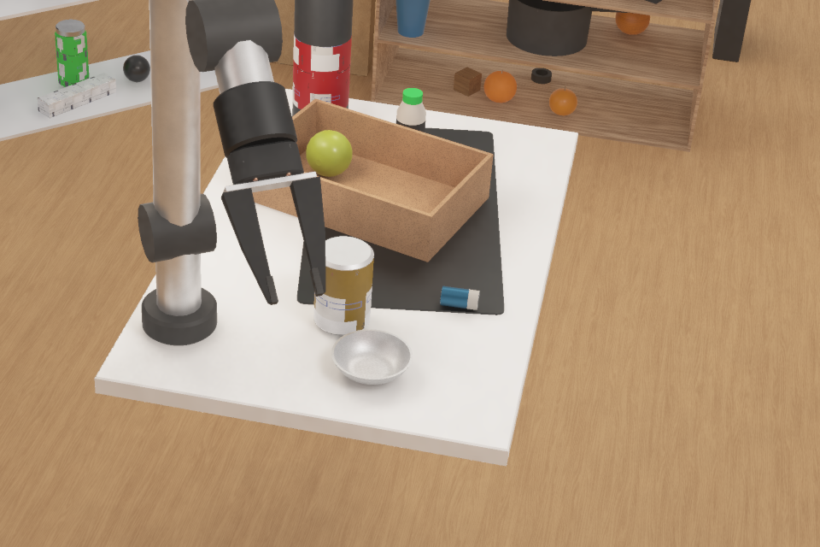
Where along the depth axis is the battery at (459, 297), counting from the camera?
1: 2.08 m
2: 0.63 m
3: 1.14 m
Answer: 1: 2.08 m
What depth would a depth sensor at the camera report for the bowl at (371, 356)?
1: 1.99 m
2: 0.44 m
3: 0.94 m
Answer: 1: 1.99 m
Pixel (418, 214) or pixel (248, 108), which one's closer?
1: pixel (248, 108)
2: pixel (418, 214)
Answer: 1: pixel (248, 108)
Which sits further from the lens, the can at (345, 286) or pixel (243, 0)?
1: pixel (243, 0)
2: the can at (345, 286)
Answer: 2: the can at (345, 286)
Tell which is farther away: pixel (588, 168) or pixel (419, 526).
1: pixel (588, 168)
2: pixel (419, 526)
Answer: 1: pixel (588, 168)
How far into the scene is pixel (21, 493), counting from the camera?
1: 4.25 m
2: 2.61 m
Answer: 2: 2.61 m
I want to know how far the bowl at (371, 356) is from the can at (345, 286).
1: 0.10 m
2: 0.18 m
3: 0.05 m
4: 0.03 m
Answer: 1: 0.10 m
